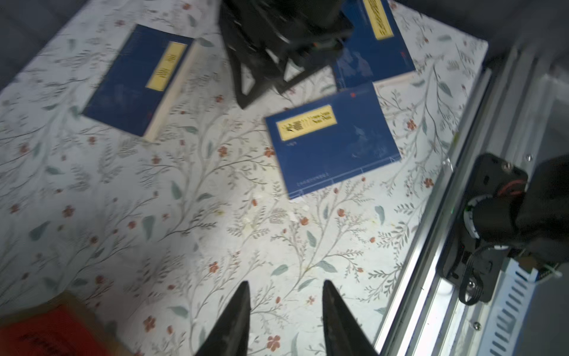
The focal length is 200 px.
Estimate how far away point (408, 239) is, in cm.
29.4
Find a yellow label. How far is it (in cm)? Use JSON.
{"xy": [174, 49], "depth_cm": 34.6}
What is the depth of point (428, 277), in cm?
28.1
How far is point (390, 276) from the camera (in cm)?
28.3
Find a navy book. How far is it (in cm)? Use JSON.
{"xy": [376, 58], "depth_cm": 34.7}
